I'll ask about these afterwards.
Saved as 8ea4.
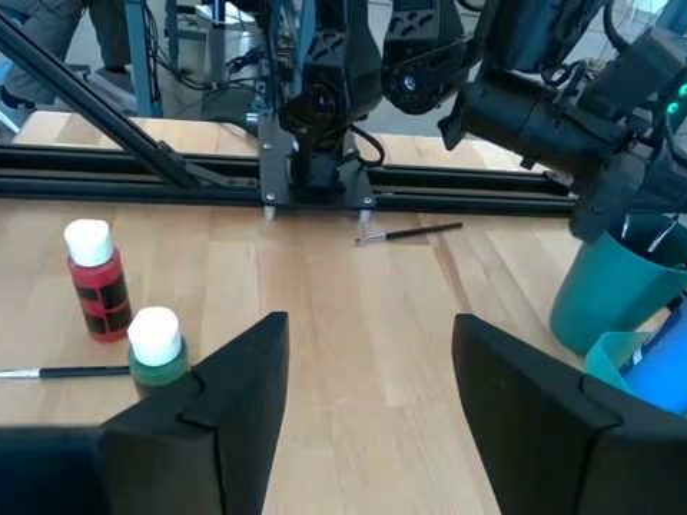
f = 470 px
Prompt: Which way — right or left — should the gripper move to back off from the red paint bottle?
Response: right

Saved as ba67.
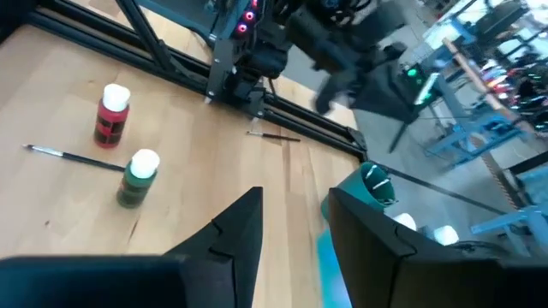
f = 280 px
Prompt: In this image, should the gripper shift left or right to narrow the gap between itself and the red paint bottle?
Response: left

